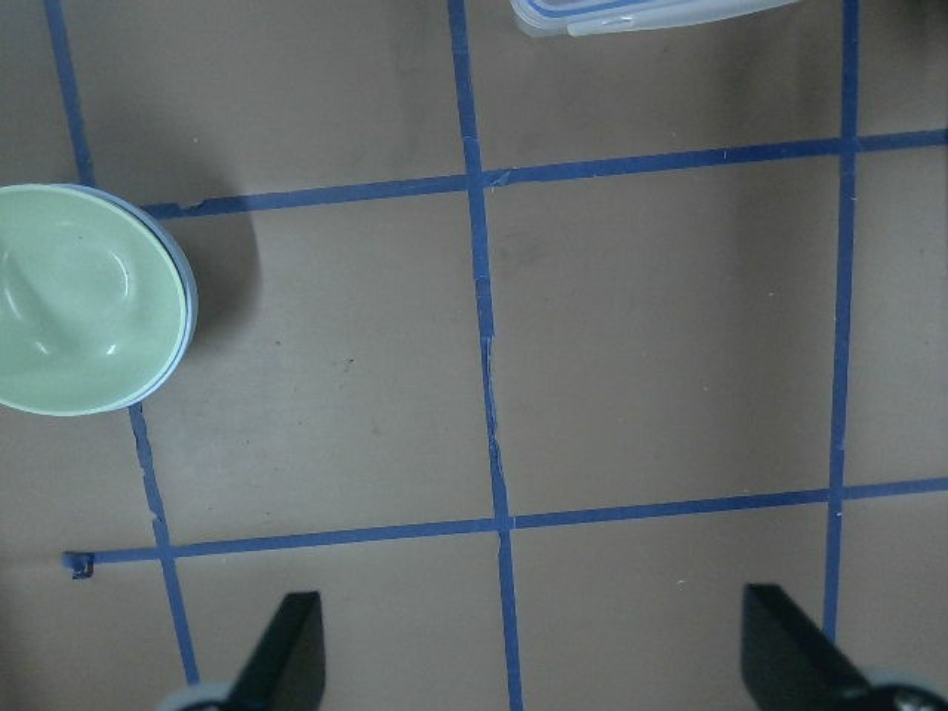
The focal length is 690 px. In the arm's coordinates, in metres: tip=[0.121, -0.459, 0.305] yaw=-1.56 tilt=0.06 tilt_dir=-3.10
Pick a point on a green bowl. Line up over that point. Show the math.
Green bowl: pixel (94, 310)
Going straight down, the gripper lands at: (494, 362)
Error right in the image ≈ -0.256 m
Error up in the image ≈ 0.044 m
Image right, in the arm's axes = (cos(yaw), sin(yaw)) = (cos(-1.56), sin(-1.56)) = (0.011, -1.000)
Image up, in the arm's axes = (-sin(yaw), cos(yaw)) = (1.000, 0.011)
Move = error right × image right + error up × image up = -0.256 × (0.011, -1.000) + 0.044 × (1.000, 0.011) = (0.041, 0.256) m
New position = tip + move = (0.121, -0.459) + (0.041, 0.256) = (0.162, -0.203) m
Distance to move = √(0.041² + 0.256²) = 0.259 m
Lined up to begin with (within 0.02 m)? 0.259 ≥ 0.02, so no
